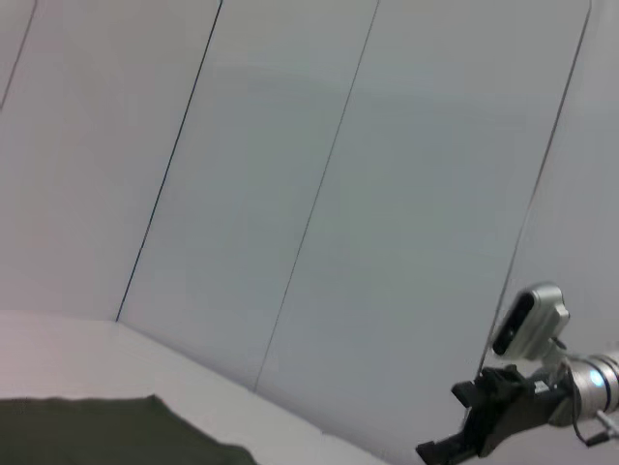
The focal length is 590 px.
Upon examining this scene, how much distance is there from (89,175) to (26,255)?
18.3 cm

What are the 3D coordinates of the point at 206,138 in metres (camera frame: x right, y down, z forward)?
(-0.201, -0.205, 1.233)

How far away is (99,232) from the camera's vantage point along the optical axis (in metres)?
1.170

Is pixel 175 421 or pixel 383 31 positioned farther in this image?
pixel 383 31

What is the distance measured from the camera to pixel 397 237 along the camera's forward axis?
1003mm

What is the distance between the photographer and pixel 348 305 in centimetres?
102.6

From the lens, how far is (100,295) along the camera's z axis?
1211 millimetres

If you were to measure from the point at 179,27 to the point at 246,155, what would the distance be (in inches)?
11.35

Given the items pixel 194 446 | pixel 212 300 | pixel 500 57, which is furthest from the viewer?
pixel 212 300

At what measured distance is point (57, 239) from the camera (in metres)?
1.108

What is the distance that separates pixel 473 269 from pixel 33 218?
0.766m

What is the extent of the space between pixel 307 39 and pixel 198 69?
24.9cm

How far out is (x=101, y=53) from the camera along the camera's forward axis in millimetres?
1079

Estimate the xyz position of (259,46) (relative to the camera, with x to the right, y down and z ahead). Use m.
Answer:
(-0.088, -0.386, 1.206)

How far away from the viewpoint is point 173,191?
124.9cm

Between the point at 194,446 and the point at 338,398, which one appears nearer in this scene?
the point at 194,446

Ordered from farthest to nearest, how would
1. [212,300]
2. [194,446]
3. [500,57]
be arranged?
[212,300] > [500,57] > [194,446]

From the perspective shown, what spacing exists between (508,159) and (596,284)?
23.1 cm

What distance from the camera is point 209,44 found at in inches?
49.75

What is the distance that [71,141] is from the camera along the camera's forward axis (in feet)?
3.533

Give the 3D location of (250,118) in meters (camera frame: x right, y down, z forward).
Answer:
(-0.107, -0.237, 1.190)

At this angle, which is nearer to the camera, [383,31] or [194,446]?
[194,446]

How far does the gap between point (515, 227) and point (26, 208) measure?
82.7cm
